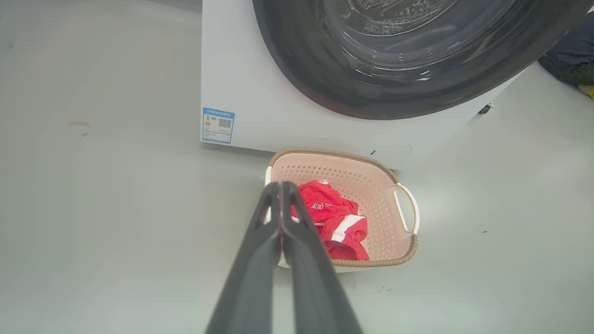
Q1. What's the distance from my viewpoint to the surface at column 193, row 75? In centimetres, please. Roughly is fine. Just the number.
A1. 79

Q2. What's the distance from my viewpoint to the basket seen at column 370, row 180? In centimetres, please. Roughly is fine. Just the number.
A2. 61

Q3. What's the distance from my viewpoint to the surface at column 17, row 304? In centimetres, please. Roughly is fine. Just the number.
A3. 37

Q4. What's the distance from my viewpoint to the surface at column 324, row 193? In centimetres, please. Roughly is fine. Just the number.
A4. 59

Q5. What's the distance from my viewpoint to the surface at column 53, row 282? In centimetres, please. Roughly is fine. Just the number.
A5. 40

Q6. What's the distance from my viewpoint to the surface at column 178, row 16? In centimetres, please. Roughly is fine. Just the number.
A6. 96

